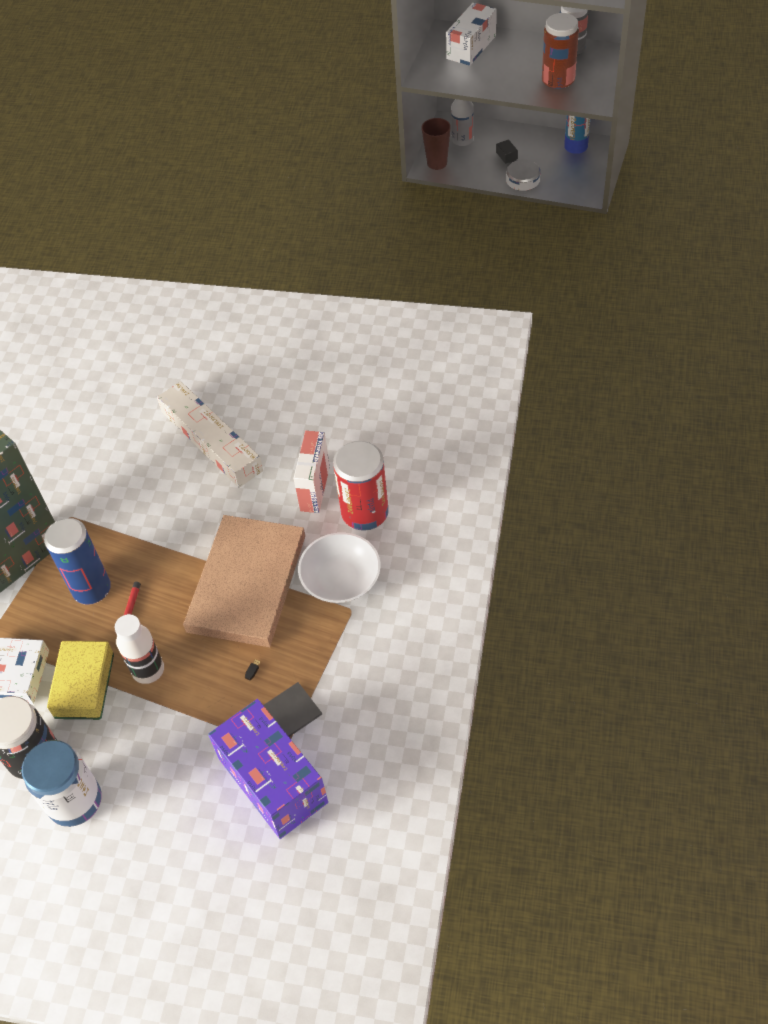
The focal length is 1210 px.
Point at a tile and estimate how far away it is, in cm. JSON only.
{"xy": [293, 709], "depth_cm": 150.1}
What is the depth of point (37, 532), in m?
1.618
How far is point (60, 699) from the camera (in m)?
1.497
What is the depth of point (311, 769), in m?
1.378
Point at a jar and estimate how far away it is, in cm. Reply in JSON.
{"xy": [20, 732], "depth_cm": 139.9}
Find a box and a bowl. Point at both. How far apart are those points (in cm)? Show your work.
Box: pixel (312, 471), depth ~ 162.2 cm
Bowl: pixel (339, 567), depth ~ 161.8 cm
Gap across the image ~ 13.4 cm
Depth gap = 162.2 - 161.8 = 0.4 cm
Straight-line distance = sqrt(gap across the image**2 + depth gap**2) = sqrt(13.4**2 + 0.4**2) = 13.4 cm
